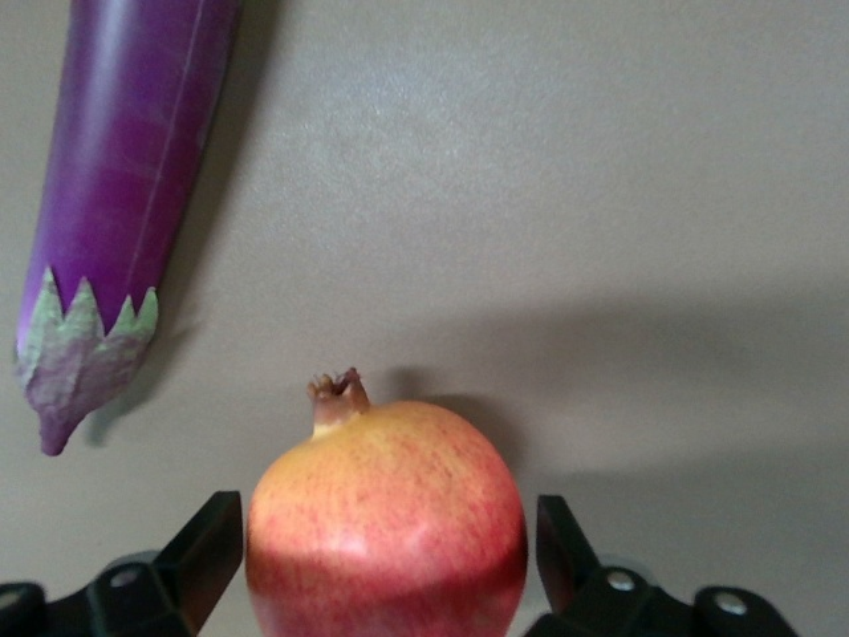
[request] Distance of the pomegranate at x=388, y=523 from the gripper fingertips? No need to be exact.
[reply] It's 6 cm.
